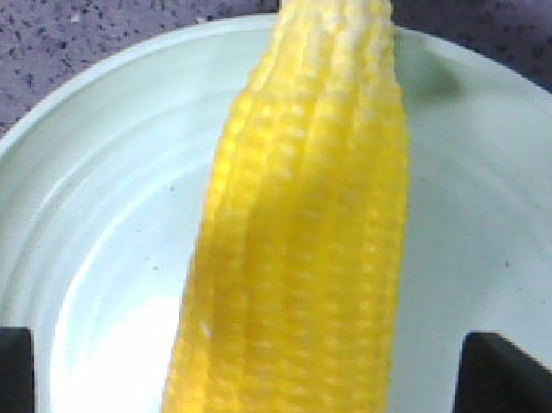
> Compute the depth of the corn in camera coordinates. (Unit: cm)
14 centimeters
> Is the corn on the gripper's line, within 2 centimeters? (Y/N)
Y
